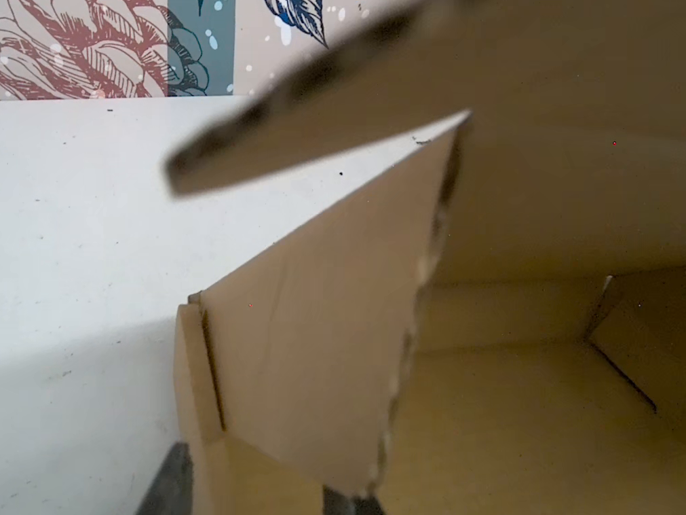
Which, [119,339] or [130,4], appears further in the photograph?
[130,4]

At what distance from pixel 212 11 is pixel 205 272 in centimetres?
35.7

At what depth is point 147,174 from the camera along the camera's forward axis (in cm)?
36.9

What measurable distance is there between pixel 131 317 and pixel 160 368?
0.039 m

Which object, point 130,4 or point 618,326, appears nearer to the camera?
point 618,326

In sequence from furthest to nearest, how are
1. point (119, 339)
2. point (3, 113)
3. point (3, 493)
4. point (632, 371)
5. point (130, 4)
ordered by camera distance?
1. point (130, 4)
2. point (3, 113)
3. point (632, 371)
4. point (119, 339)
5. point (3, 493)

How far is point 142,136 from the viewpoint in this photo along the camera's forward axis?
0.412 m

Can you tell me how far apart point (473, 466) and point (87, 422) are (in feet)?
0.610

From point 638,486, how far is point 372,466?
25.1 centimetres

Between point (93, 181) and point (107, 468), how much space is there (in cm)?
22.7

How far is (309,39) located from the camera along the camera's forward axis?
59.8 cm

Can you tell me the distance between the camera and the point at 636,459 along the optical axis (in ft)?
0.942

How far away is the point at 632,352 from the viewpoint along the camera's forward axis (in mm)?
324

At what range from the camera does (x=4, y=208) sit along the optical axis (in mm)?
293

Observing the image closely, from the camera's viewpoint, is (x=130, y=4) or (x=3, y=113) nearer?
(x=3, y=113)

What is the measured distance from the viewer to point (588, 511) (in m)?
0.253

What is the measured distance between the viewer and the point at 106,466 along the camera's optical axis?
20.0 centimetres

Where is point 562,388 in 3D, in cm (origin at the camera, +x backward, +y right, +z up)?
(-30.8, 12.3, -6.8)

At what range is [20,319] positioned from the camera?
236mm

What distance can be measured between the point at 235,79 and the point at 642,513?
0.529m

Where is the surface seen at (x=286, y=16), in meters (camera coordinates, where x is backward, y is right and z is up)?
(-0.563, -0.073, 0.293)

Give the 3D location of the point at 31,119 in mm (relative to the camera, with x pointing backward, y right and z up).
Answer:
(-387, -302, 124)

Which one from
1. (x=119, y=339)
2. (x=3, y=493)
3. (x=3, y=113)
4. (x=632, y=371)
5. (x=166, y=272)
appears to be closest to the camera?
(x=3, y=493)
